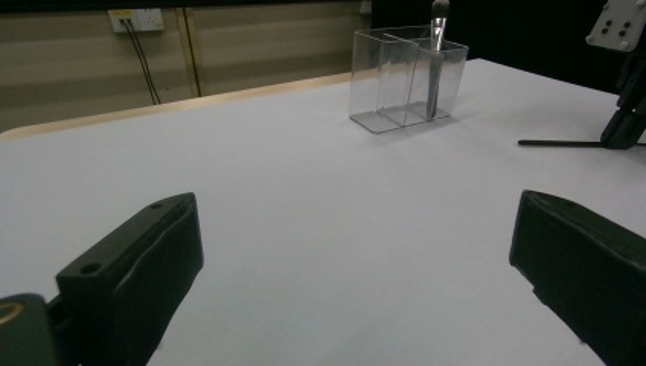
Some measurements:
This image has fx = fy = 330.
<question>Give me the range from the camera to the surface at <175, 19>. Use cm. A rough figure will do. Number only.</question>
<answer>129</answer>
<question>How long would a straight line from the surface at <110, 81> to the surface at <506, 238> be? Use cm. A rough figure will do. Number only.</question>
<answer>146</answer>
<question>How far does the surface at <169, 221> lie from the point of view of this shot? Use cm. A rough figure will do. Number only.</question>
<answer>8</answer>
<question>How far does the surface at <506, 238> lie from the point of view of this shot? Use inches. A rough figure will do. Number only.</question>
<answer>10</answer>
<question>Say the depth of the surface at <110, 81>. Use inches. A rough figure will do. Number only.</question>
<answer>50</answer>
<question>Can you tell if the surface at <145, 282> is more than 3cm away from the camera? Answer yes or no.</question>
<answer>Yes</answer>
